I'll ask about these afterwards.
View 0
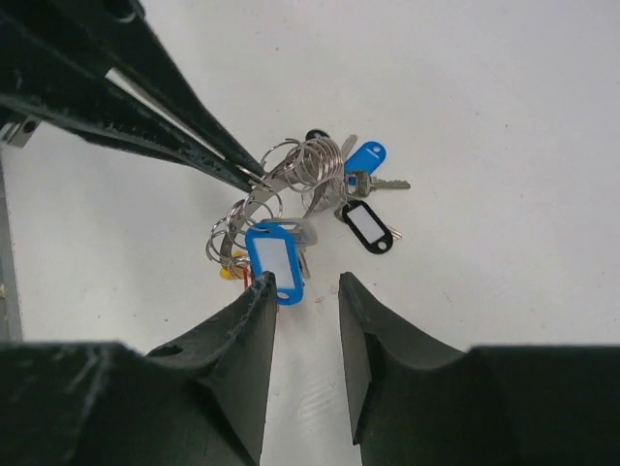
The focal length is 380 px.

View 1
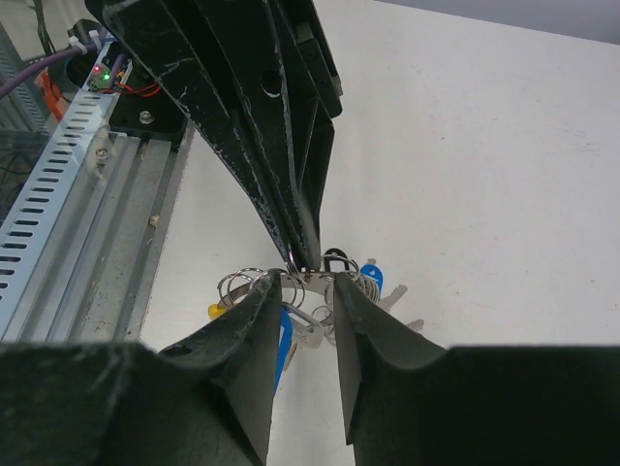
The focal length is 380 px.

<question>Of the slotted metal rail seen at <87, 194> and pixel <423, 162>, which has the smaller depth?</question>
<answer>The slotted metal rail seen at <87, 194>.</answer>
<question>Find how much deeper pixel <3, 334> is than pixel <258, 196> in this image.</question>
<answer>10.4 cm.</answer>
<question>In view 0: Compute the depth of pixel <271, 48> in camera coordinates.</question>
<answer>38.7 cm.</answer>
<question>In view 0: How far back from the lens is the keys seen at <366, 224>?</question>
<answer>28.4 cm.</answer>
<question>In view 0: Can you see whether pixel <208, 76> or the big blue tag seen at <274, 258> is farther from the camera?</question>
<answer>Pixel <208, 76>.</answer>
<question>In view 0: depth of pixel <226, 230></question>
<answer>16.5 cm.</answer>
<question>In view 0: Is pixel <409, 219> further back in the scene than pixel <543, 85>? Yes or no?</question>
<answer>No.</answer>
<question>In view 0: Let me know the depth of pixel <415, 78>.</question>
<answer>36.0 cm.</answer>
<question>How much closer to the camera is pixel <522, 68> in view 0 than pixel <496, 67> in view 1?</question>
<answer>16.7 cm.</answer>
